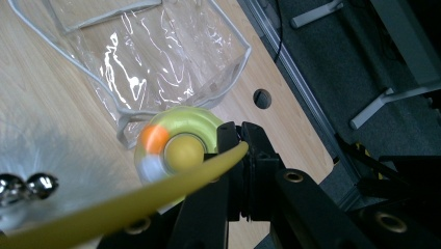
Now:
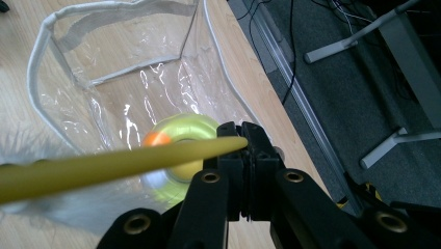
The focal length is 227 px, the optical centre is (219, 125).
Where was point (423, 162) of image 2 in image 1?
[410, 120]
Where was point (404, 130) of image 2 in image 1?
[390, 90]
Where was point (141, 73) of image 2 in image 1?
[123, 16]
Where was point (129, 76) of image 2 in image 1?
[110, 19]
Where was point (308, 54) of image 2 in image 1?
[294, 19]
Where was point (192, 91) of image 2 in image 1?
[177, 36]
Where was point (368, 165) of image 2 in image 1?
[358, 126]
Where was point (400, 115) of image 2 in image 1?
[387, 76]
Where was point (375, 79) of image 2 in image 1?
[362, 42]
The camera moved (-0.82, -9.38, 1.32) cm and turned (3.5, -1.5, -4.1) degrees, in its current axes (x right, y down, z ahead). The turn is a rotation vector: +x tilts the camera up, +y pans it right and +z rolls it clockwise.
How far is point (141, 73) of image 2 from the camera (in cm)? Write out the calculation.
Match in image 1: (123, 16)
Lens distortion: small
With the camera's turn undone = (123, 16) rotated by (-3.5, 1.5, 4.1) degrees = (140, 28)
Parallax in y = 28 − 73 = -45 px
Pixels from centre = 28 − 125 = -97 px
Depth = (focal length × move down − pixels from centre × move ahead) ÷ parallax = (227 × (-9.38) − (-97) × 1.32) ÷ (-45) = (-2129.26 − (-128.04)) ÷ (-45) = -2001.22 ÷ (-45) = 44.5 cm
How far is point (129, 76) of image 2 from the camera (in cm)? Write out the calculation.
Match in image 1: (110, 19)
Lens distortion: small
With the camera's turn undone = (110, 19) rotated by (-3.5, 1.5, 4.1) degrees = (127, 30)
Parallax in y = 30 − 76 = -46 px
Pixels from centre = 30 − 125 = -95 px
Depth = (focal length × move down − pixels from centre × move ahead) ÷ parallax = (227 × (-9.38) − (-95) × 1.32) ÷ (-46) = (-2129.26 − (-125.4)) ÷ (-46) = -2003.86 ÷ (-46) = 43.6 cm
